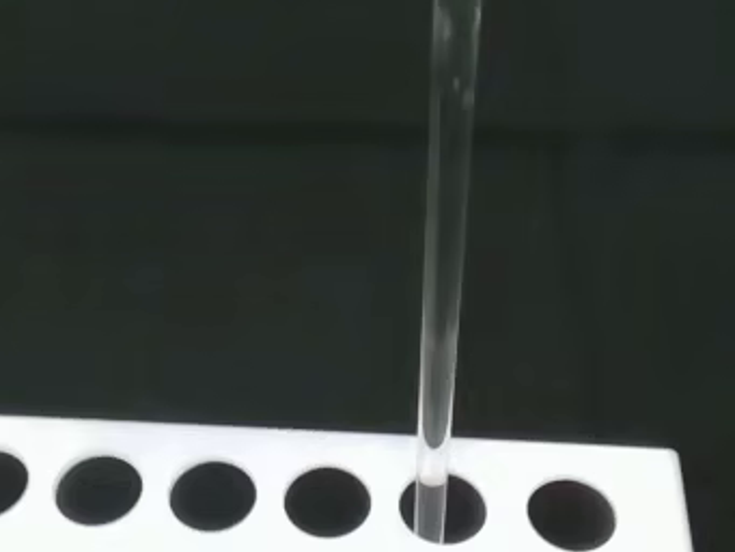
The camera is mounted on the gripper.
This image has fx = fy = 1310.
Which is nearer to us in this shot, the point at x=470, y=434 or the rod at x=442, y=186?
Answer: rod at x=442, y=186
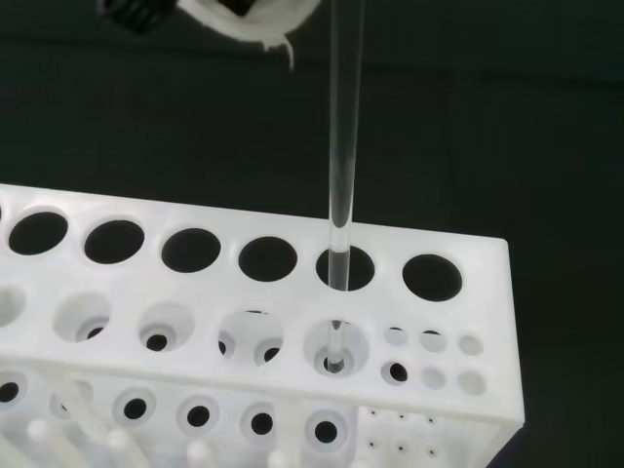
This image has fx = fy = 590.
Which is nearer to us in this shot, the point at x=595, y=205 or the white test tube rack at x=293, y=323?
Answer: white test tube rack at x=293, y=323
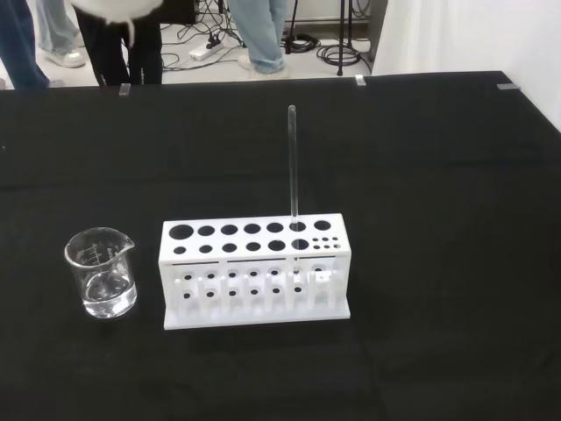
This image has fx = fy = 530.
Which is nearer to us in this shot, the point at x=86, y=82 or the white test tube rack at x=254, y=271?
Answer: white test tube rack at x=254, y=271
